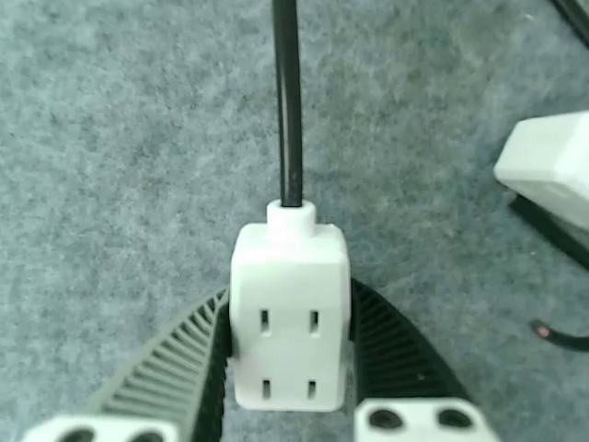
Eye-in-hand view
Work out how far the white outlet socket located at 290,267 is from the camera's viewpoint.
Approx. 3.9 in

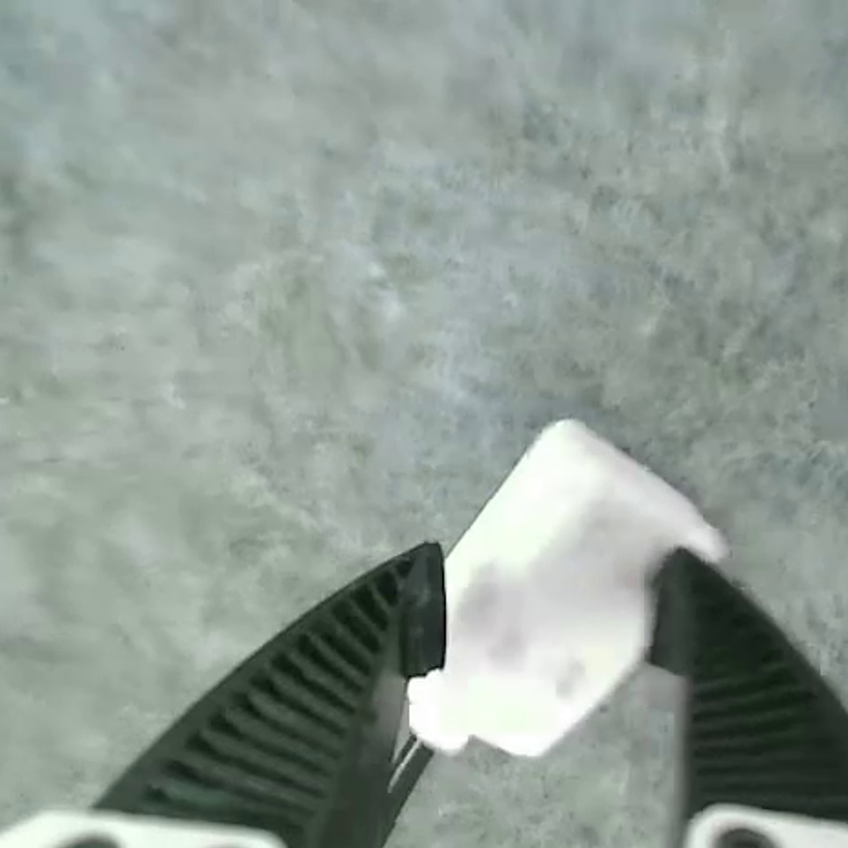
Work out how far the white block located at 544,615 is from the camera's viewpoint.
Approx. 5.5 in

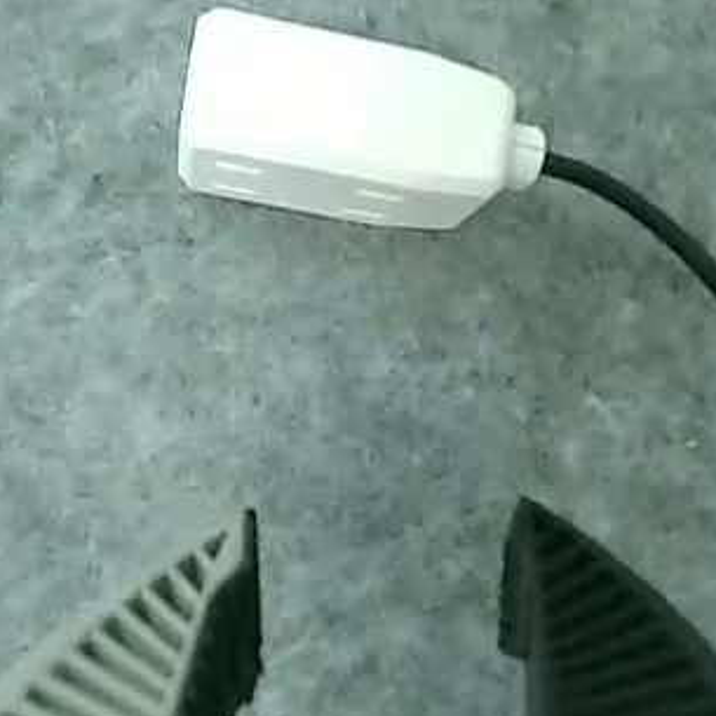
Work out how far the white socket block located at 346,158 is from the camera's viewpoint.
Approx. 6.1 in

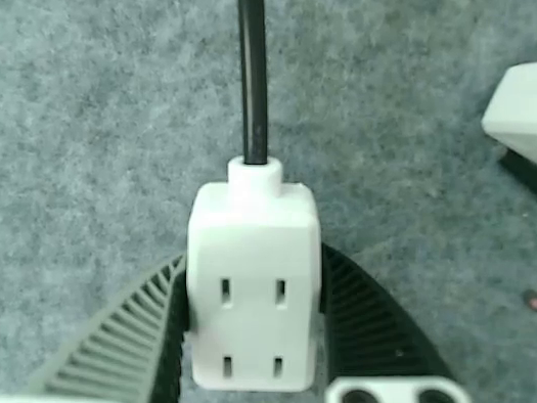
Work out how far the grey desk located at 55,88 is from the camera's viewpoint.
Approx. 5.2 in

